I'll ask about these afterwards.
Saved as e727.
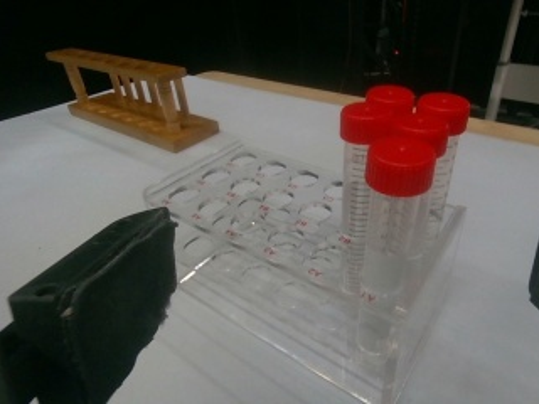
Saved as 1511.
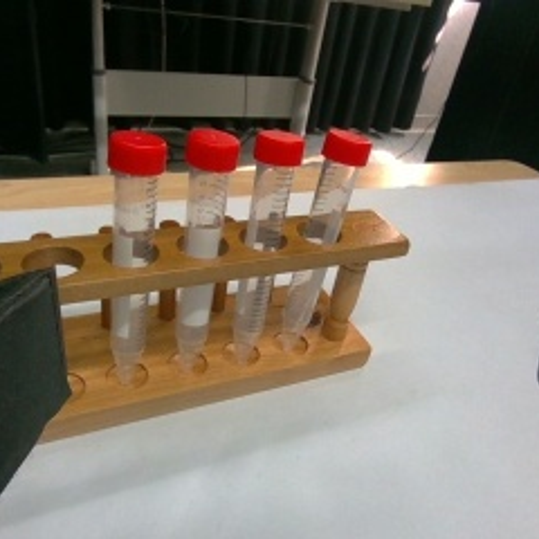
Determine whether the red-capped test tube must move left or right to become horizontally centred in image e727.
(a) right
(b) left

b

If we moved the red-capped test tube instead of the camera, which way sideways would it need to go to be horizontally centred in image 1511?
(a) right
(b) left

a

